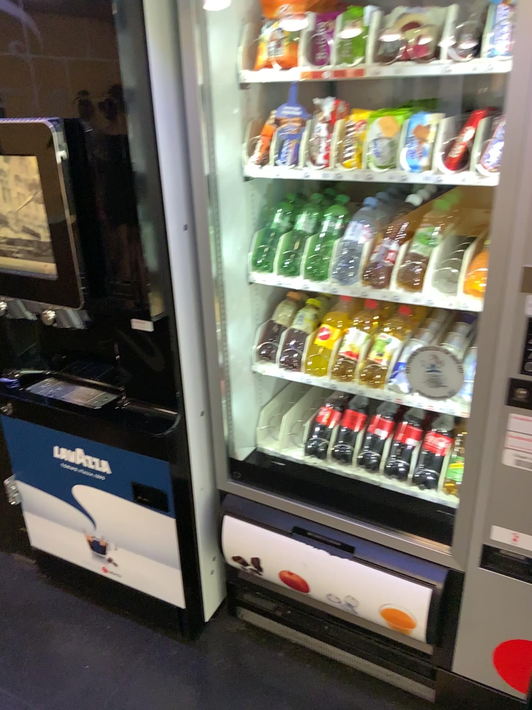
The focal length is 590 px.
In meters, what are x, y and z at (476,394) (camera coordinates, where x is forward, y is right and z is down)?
(1.21, 0.43, 0.10)

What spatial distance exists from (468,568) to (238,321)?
2.76 feet

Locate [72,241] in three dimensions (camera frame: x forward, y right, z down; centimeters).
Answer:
(137, -45, -25)

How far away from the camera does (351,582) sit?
1.48m

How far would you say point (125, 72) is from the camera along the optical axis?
50.0 inches

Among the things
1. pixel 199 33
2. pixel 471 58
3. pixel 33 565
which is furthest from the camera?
pixel 33 565

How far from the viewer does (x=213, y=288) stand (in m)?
1.50

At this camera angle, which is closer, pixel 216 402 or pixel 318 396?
pixel 216 402

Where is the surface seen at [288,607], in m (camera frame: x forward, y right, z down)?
(1.78, 0.07, 0.78)

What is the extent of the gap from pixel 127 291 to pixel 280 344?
475 mm

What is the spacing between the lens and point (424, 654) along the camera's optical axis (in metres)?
1.57

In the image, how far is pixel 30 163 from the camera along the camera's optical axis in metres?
1.35

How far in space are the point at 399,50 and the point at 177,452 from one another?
3.50 feet

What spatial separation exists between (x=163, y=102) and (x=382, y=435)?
41.6 inches

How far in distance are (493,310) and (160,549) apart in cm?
114

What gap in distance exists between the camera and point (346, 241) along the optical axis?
149 centimetres

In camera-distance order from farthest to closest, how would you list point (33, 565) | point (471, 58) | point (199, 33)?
point (33, 565), point (199, 33), point (471, 58)

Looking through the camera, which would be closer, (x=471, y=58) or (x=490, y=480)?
(x=471, y=58)

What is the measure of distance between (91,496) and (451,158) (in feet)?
4.43

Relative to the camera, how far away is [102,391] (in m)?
1.70

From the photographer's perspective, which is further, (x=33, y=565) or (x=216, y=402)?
(x=33, y=565)

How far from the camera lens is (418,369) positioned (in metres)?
1.38

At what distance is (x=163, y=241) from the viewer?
1.38 m
